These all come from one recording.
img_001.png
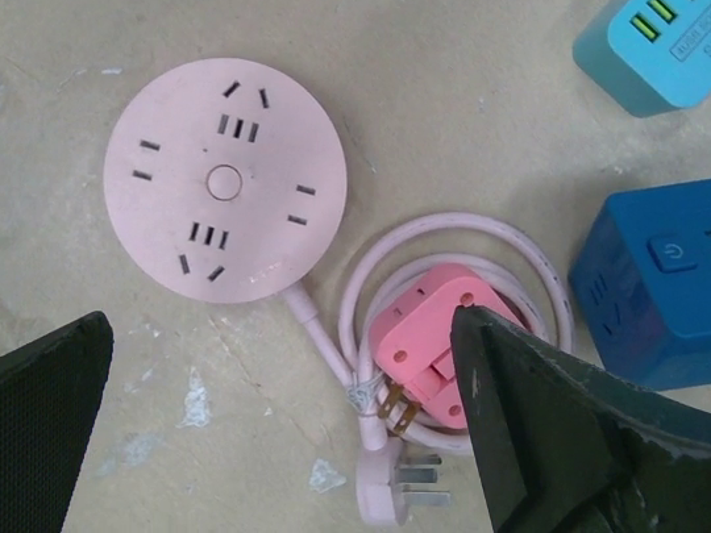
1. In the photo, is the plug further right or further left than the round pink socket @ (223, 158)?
right
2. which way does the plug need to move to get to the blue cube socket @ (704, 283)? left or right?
right
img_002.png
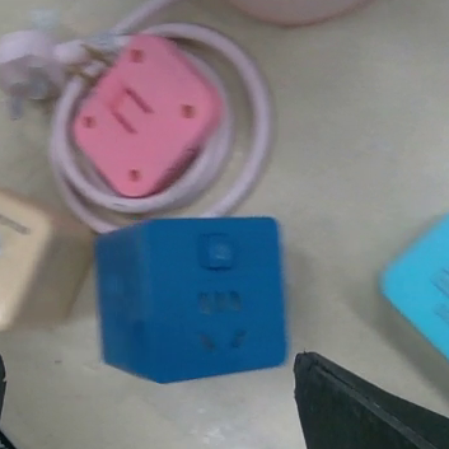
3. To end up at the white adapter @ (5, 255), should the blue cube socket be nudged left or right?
left
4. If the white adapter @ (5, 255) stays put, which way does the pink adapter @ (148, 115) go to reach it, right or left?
left
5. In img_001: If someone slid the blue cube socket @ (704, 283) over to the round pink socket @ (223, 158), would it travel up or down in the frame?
up
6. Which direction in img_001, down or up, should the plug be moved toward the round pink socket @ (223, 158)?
up
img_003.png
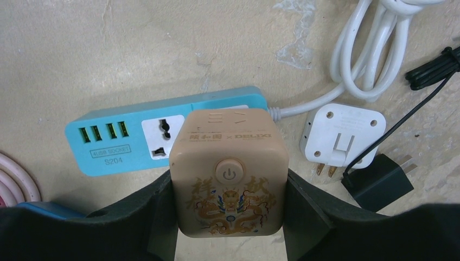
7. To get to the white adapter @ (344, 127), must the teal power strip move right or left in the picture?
right
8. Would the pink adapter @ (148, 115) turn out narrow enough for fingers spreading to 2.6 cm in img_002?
No.
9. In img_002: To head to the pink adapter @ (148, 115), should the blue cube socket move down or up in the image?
up
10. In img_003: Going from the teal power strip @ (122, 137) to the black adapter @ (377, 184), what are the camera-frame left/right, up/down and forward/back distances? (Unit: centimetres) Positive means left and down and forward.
(-21.5, 4.2, 2.4)
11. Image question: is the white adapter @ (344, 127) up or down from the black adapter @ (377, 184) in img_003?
up
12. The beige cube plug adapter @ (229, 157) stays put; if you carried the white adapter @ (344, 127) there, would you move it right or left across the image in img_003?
left
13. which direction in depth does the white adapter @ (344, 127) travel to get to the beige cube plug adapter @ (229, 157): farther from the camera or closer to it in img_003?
closer
